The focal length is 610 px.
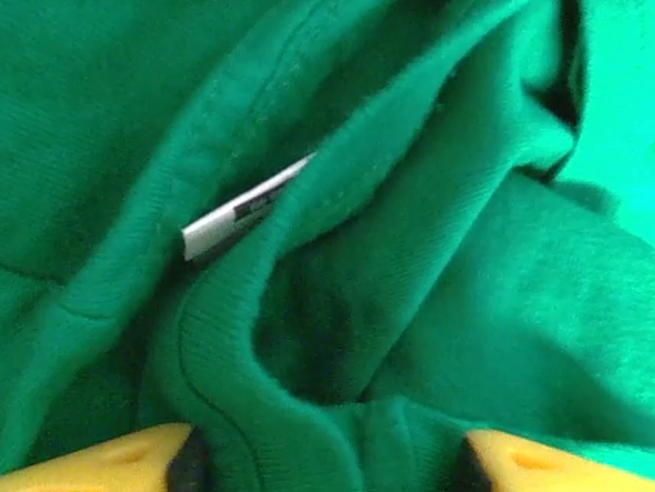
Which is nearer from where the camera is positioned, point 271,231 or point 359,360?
point 271,231

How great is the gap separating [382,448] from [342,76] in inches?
2.21

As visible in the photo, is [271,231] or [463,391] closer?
[271,231]

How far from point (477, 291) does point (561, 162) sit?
2.8cm

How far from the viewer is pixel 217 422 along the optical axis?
8.2 centimetres

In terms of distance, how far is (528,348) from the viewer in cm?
10.3

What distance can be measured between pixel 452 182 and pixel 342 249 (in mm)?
22

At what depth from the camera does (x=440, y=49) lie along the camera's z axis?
9.1cm

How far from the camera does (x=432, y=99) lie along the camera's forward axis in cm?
9.9

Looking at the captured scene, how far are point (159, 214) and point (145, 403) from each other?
0.03 metres

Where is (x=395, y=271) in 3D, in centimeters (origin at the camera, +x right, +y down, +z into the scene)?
(1.1, 0.4, 10.2)

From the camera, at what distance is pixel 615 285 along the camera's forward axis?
10.5cm

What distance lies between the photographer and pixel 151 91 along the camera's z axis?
0.08 meters

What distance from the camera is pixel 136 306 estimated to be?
0.277ft

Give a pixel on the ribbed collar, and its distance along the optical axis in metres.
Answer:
(292,478), 0.078 metres

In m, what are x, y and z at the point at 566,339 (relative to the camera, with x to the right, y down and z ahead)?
(0.041, 0.016, 0.103)

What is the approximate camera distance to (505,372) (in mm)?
104

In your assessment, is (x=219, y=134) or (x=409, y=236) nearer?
(x=219, y=134)
